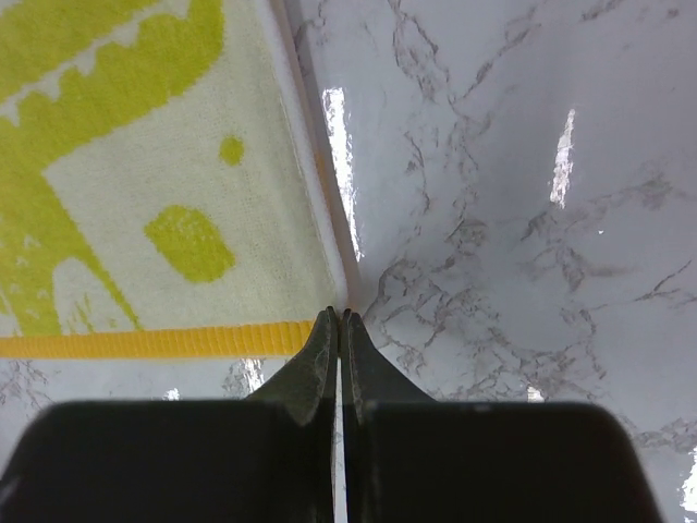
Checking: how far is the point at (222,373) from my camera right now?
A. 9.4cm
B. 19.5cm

B

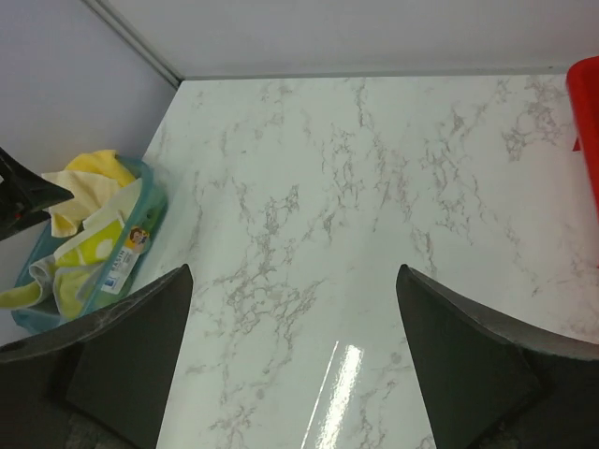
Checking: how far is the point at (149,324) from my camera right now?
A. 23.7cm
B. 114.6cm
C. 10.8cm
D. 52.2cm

C

